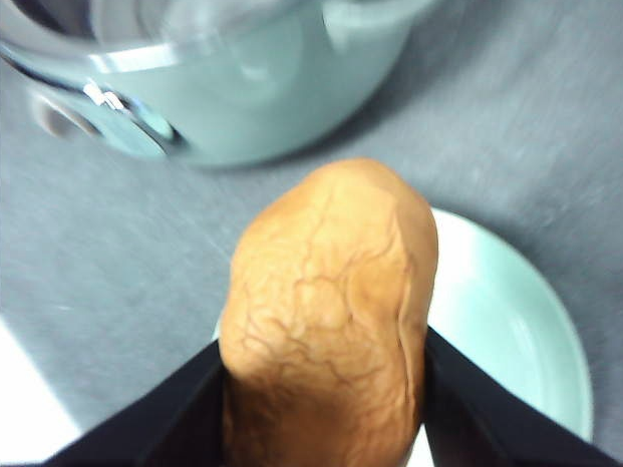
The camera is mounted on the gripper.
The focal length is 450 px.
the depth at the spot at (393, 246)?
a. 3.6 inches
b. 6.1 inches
a
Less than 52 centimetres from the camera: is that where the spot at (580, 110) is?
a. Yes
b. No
a
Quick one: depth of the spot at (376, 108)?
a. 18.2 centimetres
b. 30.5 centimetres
b
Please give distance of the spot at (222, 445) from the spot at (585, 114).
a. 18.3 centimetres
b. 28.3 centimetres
b
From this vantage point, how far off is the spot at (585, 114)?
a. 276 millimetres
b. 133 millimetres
a
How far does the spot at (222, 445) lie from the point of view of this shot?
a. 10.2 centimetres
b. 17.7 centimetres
a
